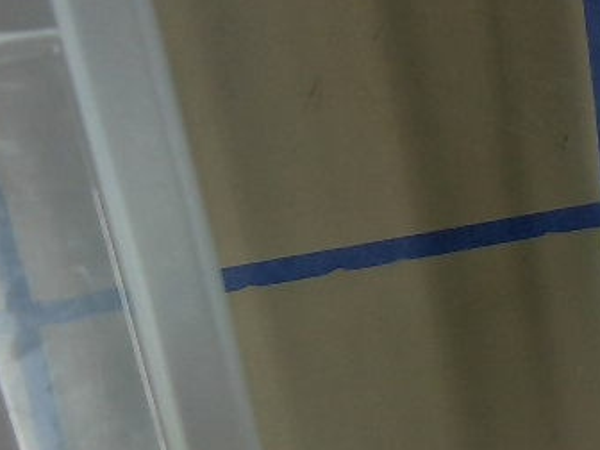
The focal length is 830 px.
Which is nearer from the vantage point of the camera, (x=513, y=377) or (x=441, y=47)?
(x=441, y=47)

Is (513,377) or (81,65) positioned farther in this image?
(513,377)

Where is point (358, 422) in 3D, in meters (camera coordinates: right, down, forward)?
(0.024, 0.081, 0.339)

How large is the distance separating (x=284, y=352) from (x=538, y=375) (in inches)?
4.14

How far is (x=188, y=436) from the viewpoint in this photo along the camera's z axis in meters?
0.339

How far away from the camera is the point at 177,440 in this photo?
0.339 meters

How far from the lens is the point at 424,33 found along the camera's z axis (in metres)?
0.312

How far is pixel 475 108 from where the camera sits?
1.040 feet

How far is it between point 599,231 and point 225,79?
6.24 inches

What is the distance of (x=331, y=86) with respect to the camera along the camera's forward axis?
0.316 metres

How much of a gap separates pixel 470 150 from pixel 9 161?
0.173 m

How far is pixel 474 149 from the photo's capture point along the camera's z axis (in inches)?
12.59

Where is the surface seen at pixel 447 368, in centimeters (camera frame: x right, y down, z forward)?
(6.0, 5.9, 33.5)

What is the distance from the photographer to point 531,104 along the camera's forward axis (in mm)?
317

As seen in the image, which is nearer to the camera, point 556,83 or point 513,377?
point 556,83

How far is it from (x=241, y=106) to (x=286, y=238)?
53mm

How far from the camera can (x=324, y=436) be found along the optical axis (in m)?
0.340

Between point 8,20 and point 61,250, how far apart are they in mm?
86

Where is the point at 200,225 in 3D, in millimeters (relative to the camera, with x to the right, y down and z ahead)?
(-38, 0, 325)

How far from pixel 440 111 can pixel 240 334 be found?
118 mm

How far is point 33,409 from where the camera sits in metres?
0.336
